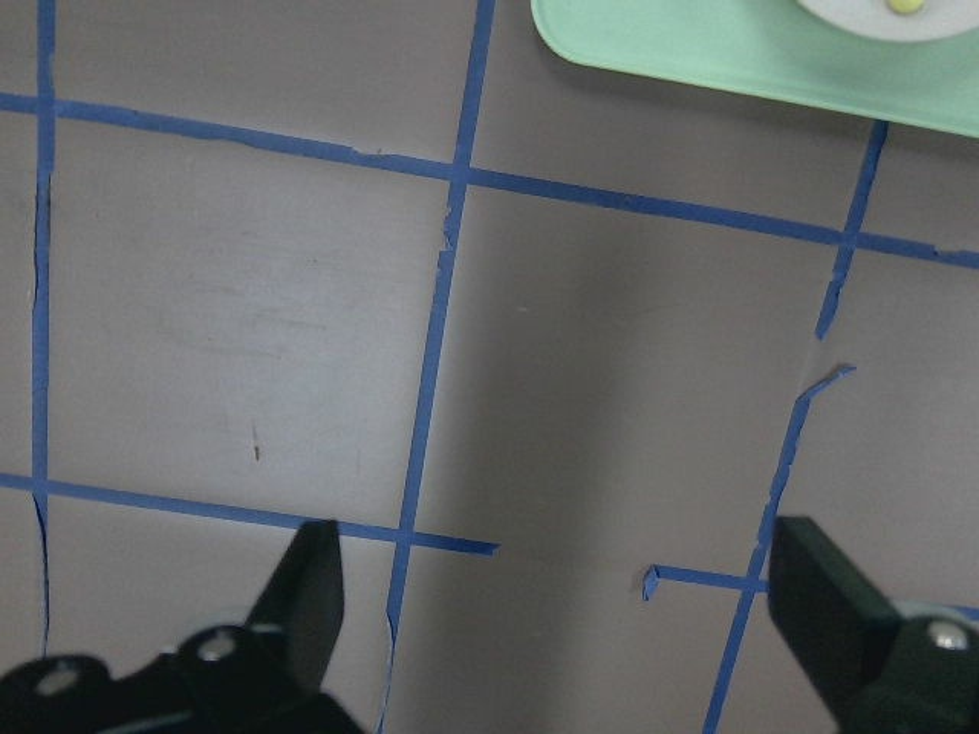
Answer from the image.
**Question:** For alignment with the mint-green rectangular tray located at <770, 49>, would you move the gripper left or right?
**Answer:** Right

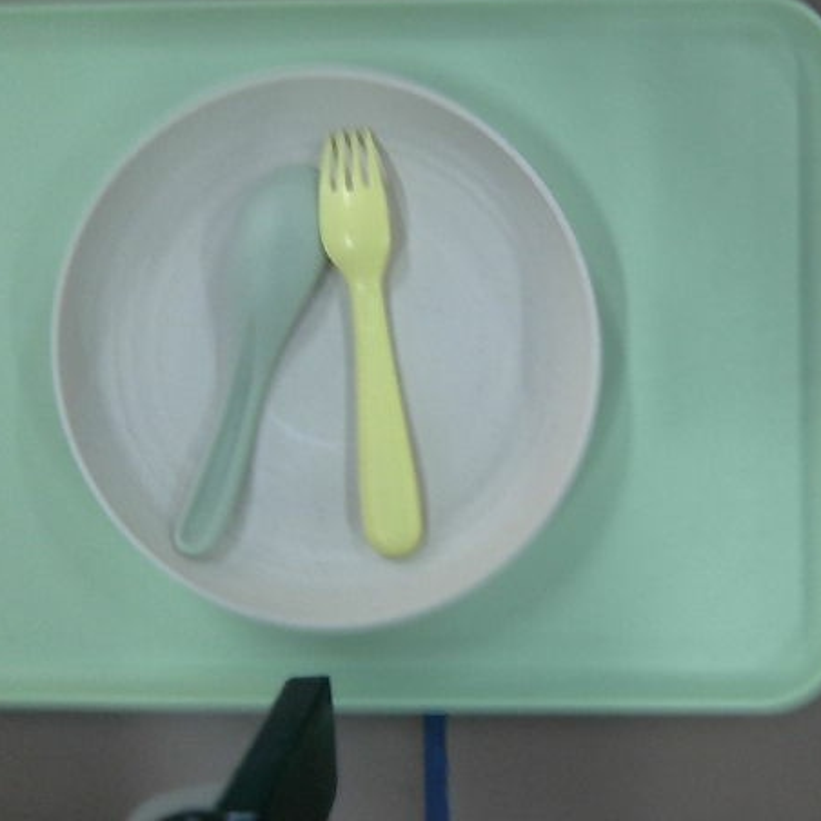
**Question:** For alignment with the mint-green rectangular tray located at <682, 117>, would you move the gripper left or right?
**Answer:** Right

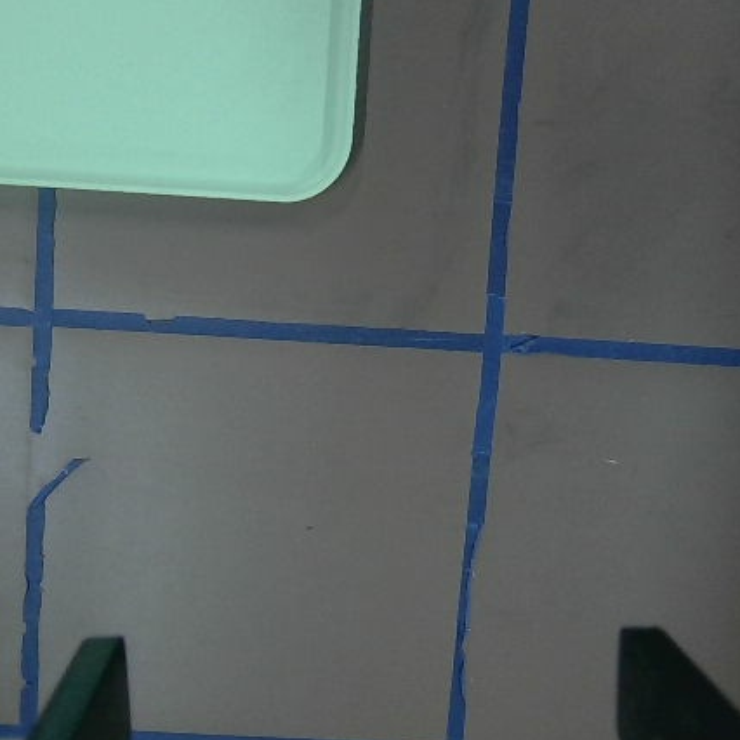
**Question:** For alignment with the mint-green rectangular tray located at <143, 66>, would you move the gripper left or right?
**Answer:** Left

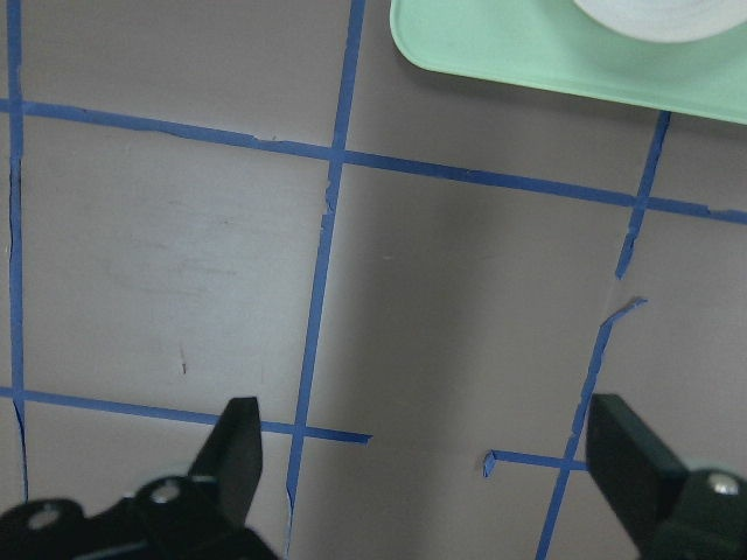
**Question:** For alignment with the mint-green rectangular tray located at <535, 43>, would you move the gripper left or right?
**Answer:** Right

